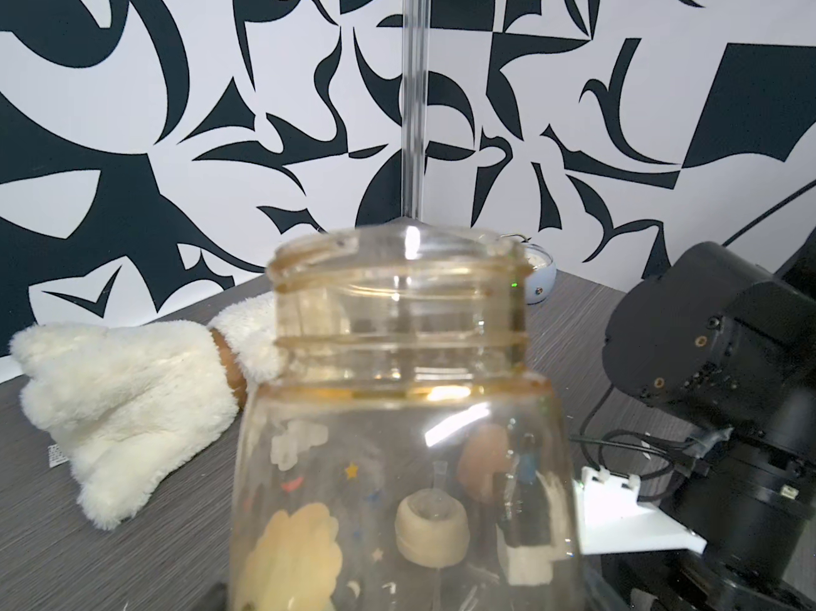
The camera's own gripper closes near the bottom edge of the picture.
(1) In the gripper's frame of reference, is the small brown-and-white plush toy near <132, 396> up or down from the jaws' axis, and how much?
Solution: down: 3.2 inches
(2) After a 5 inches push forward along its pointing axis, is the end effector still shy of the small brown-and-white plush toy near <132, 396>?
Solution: yep
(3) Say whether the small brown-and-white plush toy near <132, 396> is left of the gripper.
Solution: yep
